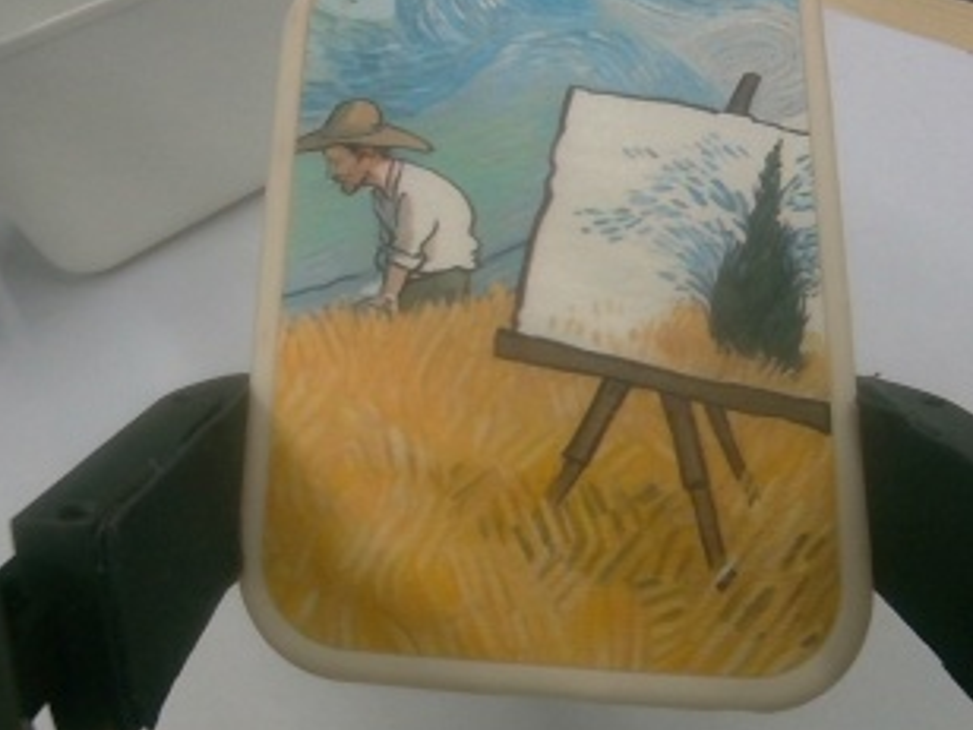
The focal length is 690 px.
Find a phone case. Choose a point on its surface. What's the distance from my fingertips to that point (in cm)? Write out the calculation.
Where the fingertips would meet: at (536, 397), depth ~ 11.2 cm
Phone case: at (554, 507), depth ~ 7.7 cm
Forward = object depth - fingertip depth = 7.7 - 11.2 = -3.5 cm
Right of the fingertips ~ -0.1 cm
Down from the fingertips ~ 1.0 cm
Total distance = sqrt(forward**2 + right**2 + down**2) = sqrt((-3.5)**2 + (-0.1)**2 + 1.0**2) = 3.6 cm
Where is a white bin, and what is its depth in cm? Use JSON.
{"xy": [86, 80], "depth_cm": 22.8}
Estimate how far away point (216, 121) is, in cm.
26.5
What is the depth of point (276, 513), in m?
0.08
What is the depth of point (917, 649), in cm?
16.6
